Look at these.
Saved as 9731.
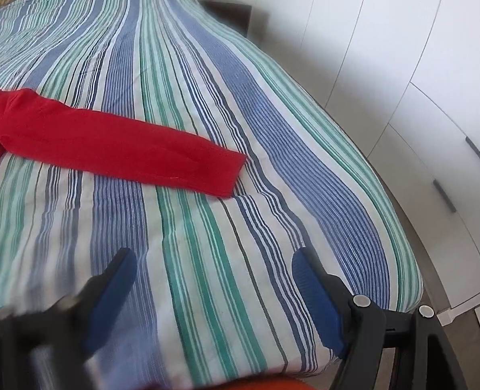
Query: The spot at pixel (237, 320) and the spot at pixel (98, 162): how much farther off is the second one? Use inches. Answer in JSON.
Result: {"estimate_in": 3.2}
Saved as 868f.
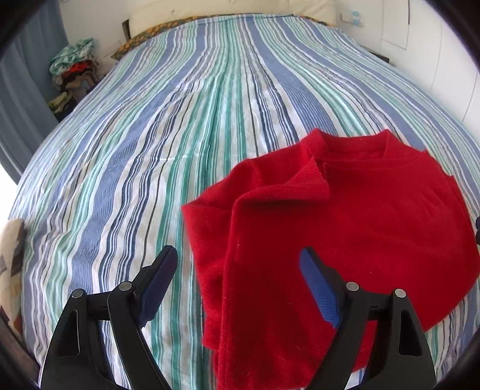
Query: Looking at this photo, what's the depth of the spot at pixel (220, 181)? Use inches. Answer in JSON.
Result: {"estimate_in": 7.5}
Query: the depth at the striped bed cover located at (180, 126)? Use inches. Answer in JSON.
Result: {"estimate_in": 11.1}
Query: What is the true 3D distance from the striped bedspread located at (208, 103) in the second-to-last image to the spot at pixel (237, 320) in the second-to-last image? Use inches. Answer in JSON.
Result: {"estimate_in": 11.7}
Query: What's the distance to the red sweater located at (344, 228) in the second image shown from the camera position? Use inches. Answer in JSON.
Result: {"estimate_in": 5.9}
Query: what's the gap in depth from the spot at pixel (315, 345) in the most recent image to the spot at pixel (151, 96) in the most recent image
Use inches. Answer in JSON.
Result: {"estimate_in": 12.4}
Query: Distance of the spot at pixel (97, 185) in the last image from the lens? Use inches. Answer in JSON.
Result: {"estimate_in": 9.2}
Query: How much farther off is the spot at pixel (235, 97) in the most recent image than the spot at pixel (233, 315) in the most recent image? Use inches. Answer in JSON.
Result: {"estimate_in": 8.1}
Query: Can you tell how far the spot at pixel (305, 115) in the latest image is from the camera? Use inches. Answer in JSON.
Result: {"estimate_in": 10.2}
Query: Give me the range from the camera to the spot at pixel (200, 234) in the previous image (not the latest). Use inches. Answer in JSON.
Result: {"estimate_in": 8.5}
